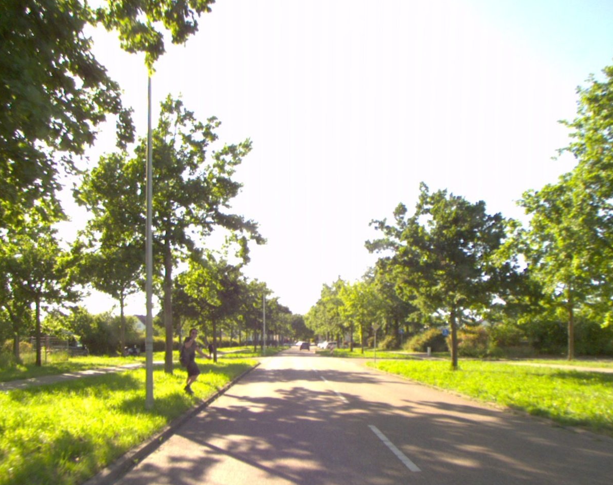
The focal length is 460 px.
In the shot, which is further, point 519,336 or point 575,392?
point 519,336

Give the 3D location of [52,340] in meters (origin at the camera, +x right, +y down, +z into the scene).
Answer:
(-16.54, 6.25, 28.69)

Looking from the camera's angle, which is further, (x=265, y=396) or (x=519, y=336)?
(x=519, y=336)

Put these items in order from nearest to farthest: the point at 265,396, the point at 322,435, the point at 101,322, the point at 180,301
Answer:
the point at 322,435 < the point at 265,396 < the point at 180,301 < the point at 101,322

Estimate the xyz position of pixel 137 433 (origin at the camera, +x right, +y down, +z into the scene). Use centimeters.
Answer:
(-278, 307, 699)

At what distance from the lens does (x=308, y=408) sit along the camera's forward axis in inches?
453

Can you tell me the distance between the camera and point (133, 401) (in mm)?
10824

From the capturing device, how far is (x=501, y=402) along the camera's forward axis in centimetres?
1164

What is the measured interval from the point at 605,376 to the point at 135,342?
53729 millimetres

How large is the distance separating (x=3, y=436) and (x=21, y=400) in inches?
191

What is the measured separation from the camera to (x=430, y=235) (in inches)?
1009

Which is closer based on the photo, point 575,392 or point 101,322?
point 575,392

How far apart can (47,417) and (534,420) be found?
1013cm

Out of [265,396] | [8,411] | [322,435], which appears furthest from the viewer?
[265,396]

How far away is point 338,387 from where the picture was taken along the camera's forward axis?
55.9 feet

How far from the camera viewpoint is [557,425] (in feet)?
28.6

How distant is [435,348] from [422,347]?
143cm

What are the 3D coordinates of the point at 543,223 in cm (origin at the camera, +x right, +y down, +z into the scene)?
(549, -34, 1150)

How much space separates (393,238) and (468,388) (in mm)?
9867

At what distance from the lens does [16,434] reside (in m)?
6.78

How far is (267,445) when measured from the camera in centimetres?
715

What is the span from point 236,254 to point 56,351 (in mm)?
17562

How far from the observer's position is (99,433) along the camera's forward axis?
6889 millimetres
